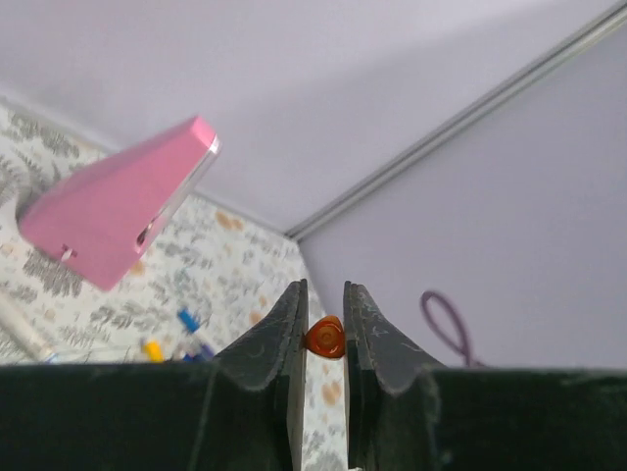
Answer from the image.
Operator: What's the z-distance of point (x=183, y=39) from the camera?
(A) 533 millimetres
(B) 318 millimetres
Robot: A
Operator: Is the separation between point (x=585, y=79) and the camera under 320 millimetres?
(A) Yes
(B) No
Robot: B
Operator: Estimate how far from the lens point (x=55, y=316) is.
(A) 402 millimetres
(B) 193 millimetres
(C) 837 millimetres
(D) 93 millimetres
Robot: A
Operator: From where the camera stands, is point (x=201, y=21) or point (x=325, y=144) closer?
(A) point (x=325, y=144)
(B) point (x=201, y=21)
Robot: B
